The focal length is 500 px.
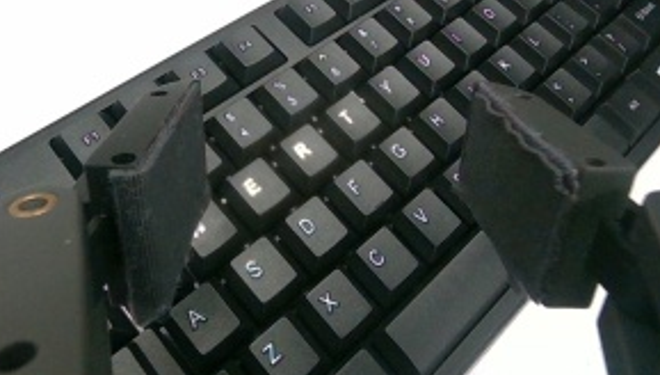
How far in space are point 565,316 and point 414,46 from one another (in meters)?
0.10

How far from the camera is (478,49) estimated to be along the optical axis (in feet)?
0.58

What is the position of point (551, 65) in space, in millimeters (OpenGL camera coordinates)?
(80, 45, -183)

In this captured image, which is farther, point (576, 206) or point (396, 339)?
point (396, 339)

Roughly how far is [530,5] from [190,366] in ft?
0.57

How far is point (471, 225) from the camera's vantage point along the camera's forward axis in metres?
0.15

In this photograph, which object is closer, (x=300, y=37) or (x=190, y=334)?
(x=190, y=334)

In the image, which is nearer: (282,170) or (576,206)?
(576,206)

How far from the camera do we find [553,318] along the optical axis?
16.0 centimetres

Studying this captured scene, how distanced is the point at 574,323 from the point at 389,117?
8.7 centimetres

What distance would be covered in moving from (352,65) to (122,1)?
0.10m

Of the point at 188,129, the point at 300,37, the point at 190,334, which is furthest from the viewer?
the point at 300,37

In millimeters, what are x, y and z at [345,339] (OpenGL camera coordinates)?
(4, -38, -128)

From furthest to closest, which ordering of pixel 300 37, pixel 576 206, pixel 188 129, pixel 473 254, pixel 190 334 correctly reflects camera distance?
pixel 300 37, pixel 473 254, pixel 190 334, pixel 188 129, pixel 576 206

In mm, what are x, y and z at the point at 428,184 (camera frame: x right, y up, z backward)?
(30, 1, -154)

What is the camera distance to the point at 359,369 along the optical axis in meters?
0.13

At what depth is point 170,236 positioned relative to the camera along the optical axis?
0.290 ft

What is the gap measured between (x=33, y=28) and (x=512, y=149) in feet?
0.57

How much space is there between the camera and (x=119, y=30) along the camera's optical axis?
0.18 m

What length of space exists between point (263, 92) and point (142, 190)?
8.3 centimetres

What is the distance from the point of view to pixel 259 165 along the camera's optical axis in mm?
141

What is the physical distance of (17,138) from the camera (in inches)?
5.97

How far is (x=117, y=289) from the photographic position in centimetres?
7.9
